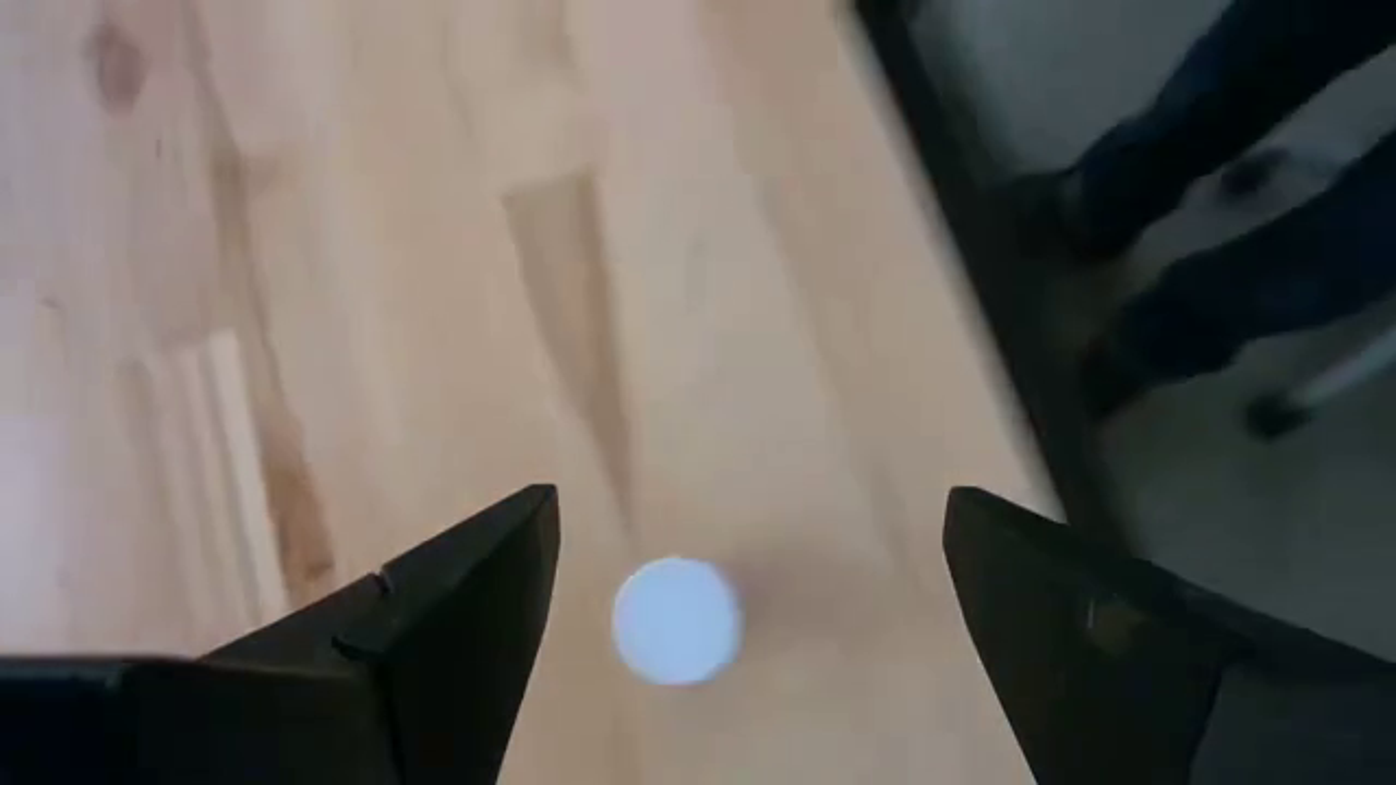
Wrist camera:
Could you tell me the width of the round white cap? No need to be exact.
3 centimetres
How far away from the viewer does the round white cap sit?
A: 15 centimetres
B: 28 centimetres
A
